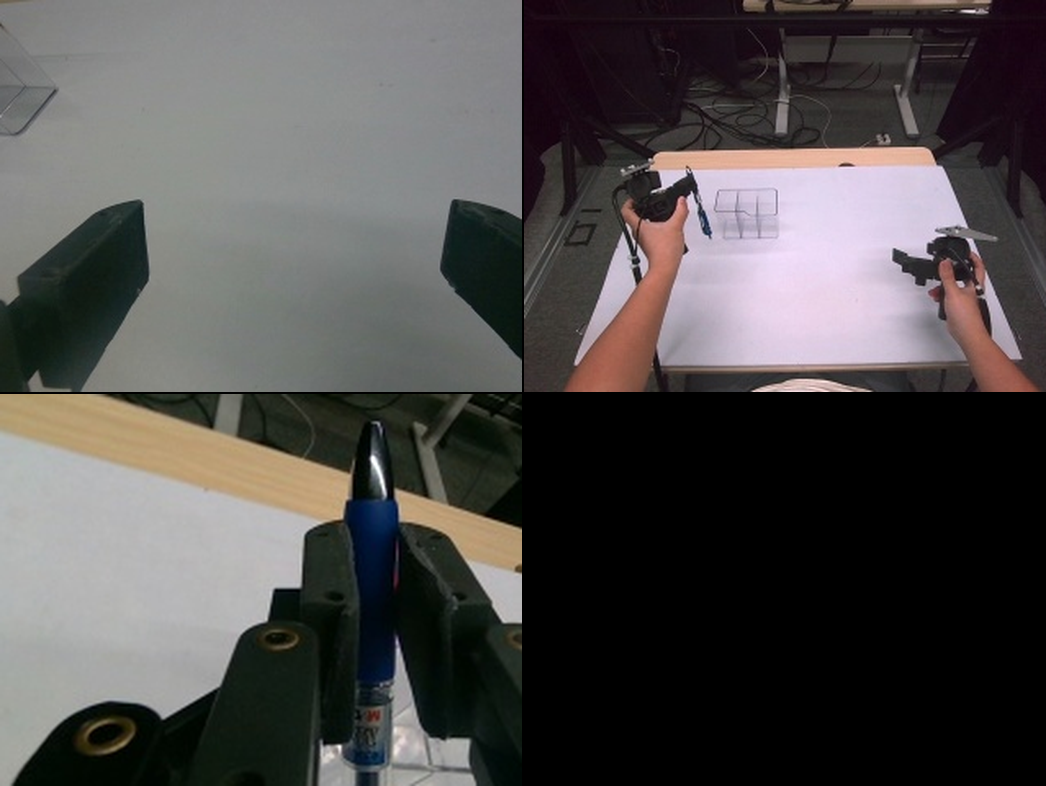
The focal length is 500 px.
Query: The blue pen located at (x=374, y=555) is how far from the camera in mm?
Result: Close to 101 millimetres.
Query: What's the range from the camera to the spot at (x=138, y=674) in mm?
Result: That's 272 millimetres.
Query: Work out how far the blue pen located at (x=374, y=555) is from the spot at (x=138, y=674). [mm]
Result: I get 198 millimetres.
